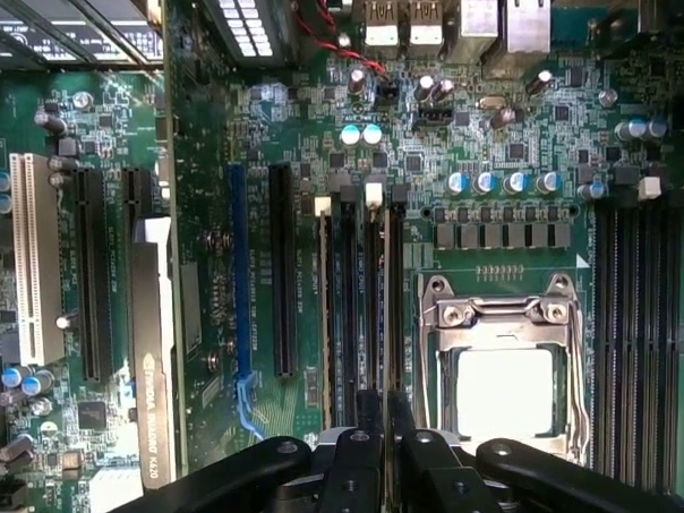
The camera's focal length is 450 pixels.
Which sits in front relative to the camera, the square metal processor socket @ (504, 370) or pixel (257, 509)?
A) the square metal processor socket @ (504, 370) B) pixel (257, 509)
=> B)
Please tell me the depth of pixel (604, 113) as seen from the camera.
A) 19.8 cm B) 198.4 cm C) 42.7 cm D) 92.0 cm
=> A)
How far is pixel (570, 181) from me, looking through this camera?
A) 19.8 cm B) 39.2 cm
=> A)
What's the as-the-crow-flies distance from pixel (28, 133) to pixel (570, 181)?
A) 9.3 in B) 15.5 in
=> A)
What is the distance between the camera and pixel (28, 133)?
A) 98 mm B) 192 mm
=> B)
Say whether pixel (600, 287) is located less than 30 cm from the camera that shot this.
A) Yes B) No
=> A)
